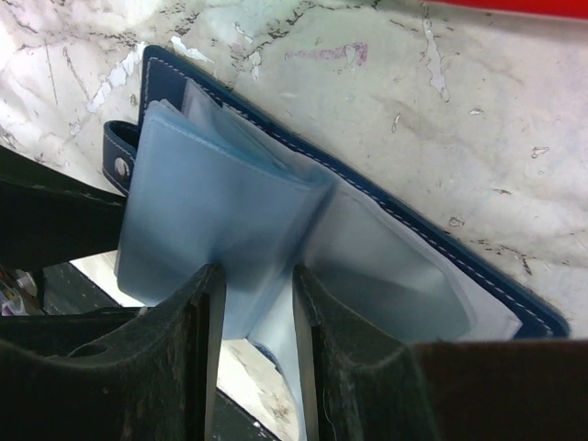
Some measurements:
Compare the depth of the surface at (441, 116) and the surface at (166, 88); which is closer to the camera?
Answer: The surface at (441, 116).
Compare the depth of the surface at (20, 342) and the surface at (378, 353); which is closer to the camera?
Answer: The surface at (378, 353).
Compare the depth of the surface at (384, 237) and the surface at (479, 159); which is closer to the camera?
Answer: The surface at (479, 159).
